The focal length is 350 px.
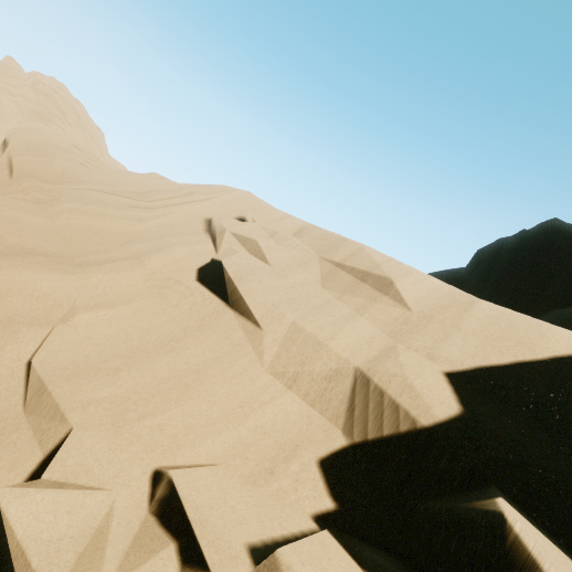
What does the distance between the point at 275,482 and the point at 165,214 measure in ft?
16.7

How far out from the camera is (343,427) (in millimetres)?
2676

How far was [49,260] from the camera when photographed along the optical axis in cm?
409

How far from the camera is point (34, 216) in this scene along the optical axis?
4.89m

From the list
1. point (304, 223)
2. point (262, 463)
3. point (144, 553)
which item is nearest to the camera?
point (144, 553)

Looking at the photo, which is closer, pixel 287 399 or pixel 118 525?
pixel 118 525

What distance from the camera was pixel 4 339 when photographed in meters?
3.15

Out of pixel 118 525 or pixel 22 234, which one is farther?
pixel 22 234

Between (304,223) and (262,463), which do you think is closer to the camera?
(262,463)

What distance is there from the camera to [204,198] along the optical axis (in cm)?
698

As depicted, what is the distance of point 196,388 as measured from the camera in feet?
9.69

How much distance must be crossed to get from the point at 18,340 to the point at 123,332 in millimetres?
897

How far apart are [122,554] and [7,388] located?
6.27ft

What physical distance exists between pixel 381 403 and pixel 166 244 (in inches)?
135

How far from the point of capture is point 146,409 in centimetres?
272

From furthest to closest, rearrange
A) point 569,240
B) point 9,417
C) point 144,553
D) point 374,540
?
point 569,240
point 9,417
point 374,540
point 144,553

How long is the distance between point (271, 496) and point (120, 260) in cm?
335

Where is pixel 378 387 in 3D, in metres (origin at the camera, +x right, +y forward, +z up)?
(0.64, 2.61, -0.71)

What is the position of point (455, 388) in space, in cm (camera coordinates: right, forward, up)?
(112, 247, -67)

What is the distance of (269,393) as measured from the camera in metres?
2.90

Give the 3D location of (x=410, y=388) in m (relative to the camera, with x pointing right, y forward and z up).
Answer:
(0.83, 2.50, -0.68)

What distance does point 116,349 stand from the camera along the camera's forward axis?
322 cm

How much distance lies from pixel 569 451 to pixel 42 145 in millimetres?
9267
